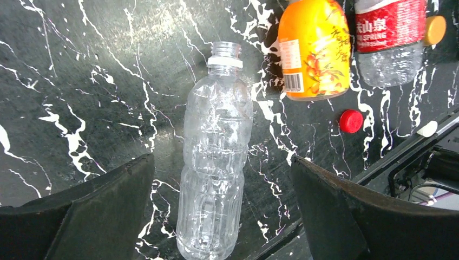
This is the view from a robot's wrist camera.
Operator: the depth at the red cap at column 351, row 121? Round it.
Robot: approximately 32 cm
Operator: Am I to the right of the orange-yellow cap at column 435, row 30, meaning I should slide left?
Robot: no
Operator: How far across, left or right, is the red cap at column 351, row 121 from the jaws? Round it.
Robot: 17 cm to the right
